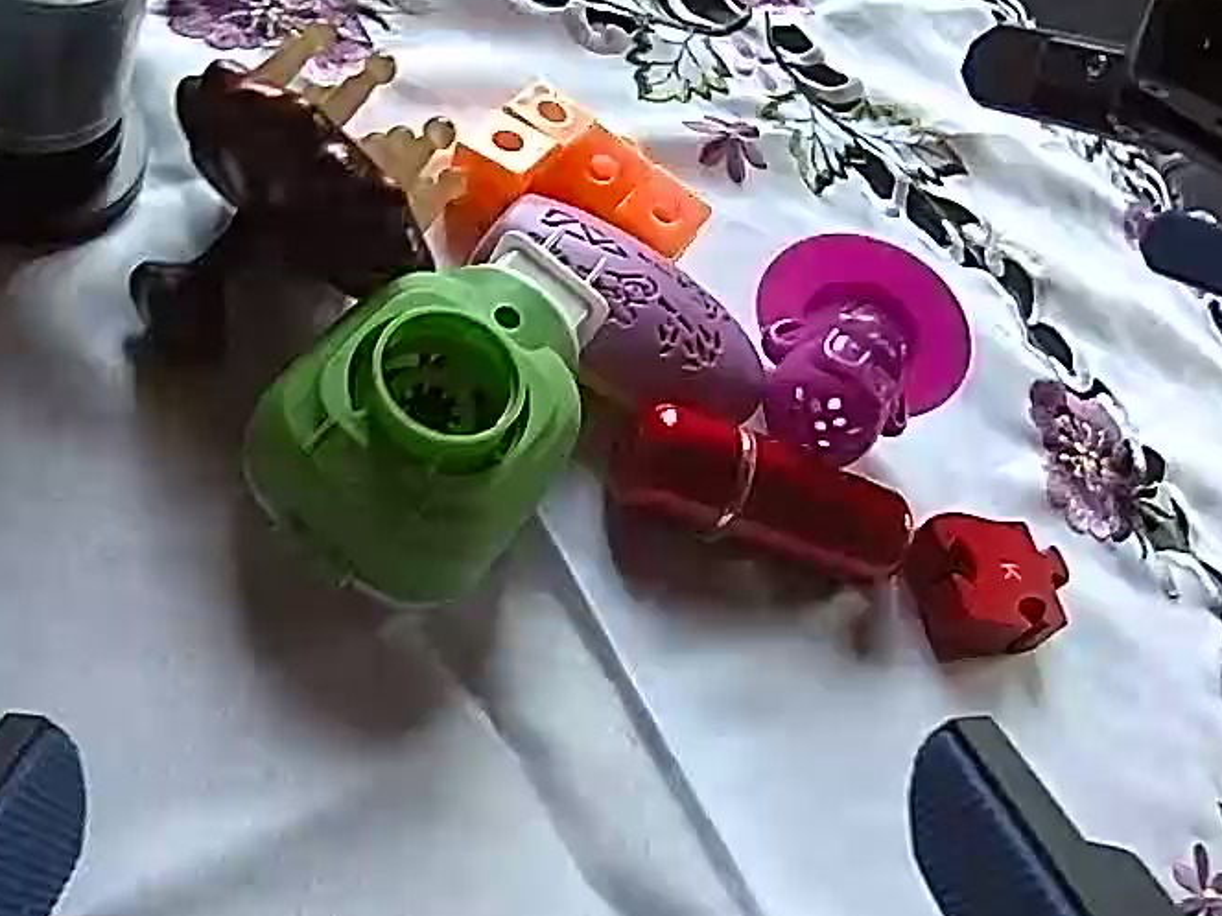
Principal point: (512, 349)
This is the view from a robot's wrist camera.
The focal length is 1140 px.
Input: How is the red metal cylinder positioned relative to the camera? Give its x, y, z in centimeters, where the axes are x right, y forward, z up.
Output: (4.1, 23.5, -1.4)
